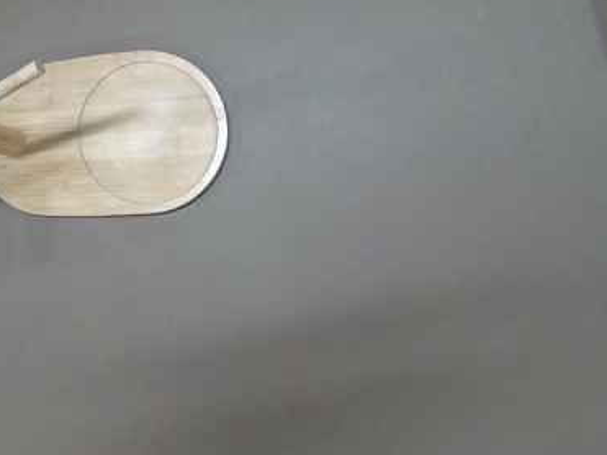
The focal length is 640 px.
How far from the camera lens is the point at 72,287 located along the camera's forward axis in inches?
20.84

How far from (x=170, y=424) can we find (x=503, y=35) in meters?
0.425

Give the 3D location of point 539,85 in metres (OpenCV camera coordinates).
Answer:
(0.188, -0.114, 0.534)

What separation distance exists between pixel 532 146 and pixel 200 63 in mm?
279

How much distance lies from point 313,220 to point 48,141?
23.3cm

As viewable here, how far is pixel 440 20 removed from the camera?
53.0 centimetres

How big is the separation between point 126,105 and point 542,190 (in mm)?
348

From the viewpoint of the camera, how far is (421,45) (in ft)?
1.740

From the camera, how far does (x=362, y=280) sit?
536mm

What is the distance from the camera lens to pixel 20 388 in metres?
0.531

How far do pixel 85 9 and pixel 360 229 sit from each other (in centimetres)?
29.6

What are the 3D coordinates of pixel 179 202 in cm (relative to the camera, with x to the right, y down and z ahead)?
(-10.5, -2.1, 52.4)

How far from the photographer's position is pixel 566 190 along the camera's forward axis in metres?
0.538

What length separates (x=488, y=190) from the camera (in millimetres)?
536

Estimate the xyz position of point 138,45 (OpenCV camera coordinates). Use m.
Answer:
(-0.139, -0.153, 0.523)

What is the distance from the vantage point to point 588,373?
54.5cm

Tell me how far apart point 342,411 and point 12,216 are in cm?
33.0

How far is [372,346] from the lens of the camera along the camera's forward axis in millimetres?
539
